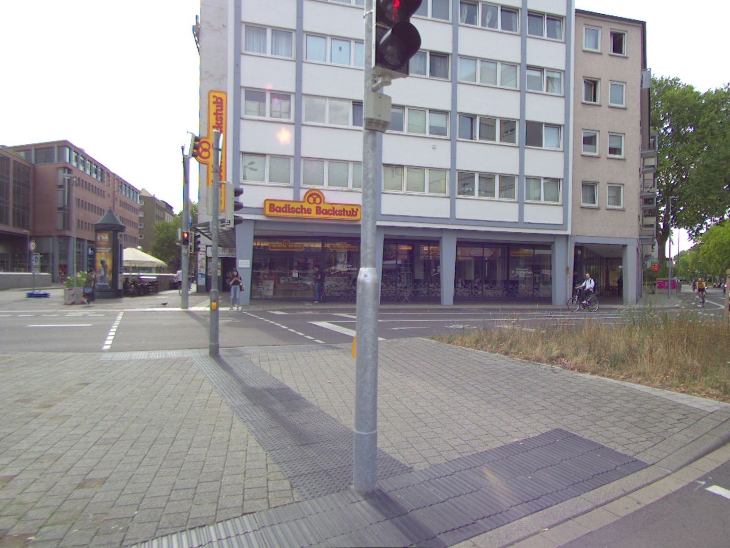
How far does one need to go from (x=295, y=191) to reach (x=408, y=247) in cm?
931

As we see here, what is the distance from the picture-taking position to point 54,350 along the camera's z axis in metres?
8.24

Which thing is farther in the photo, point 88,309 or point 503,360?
point 88,309

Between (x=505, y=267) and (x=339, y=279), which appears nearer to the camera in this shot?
(x=339, y=279)

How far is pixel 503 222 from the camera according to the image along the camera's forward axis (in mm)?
23204

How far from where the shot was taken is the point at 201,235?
33493 millimetres

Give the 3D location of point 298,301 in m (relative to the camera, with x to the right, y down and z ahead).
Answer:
(-2.89, 1.15, 19.57)

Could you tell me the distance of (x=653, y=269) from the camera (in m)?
58.2

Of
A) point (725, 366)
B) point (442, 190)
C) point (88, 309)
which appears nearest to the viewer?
point (725, 366)

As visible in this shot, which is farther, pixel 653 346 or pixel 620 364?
pixel 653 346

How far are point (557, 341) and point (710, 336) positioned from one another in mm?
2327

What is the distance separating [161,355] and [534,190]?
21.0 m

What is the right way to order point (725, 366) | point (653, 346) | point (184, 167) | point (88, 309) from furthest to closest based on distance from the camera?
1. point (184, 167)
2. point (88, 309)
3. point (653, 346)
4. point (725, 366)

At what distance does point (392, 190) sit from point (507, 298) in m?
7.80

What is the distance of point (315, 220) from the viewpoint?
2145cm

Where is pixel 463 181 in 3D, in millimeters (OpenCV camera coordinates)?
(5078, -4604, 22984)

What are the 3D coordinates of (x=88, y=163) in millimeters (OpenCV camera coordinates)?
(-46489, -17814, 77615)

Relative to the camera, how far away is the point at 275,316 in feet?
44.4

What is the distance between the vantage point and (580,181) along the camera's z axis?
82.3 ft

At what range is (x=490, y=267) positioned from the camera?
30.6 metres

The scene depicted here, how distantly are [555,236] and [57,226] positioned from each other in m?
72.2

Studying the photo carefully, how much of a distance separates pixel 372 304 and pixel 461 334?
6.42 meters

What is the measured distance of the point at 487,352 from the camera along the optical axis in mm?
7540
